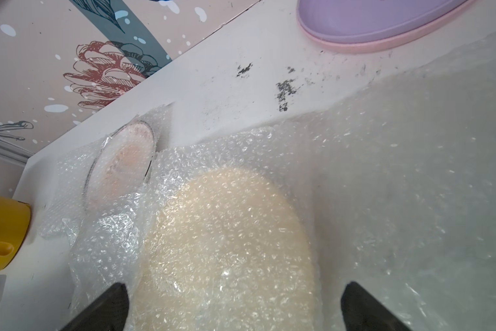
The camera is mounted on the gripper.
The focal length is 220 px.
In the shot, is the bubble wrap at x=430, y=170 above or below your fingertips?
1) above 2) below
1
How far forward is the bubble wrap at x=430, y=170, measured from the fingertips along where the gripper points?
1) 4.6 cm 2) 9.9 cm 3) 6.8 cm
2
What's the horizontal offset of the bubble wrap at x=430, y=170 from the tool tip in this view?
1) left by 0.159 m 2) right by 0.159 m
2
